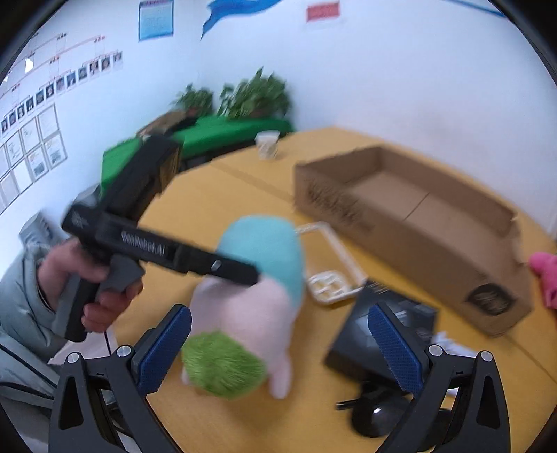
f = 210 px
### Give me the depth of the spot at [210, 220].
Approximately 0.392 m

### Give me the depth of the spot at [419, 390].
Approximately 0.050 m

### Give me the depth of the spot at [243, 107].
Approximately 1.084 m

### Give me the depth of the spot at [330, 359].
Approximately 0.177 m

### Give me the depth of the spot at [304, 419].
Approximately 0.146 m

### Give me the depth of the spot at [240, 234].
Approximately 0.198 m

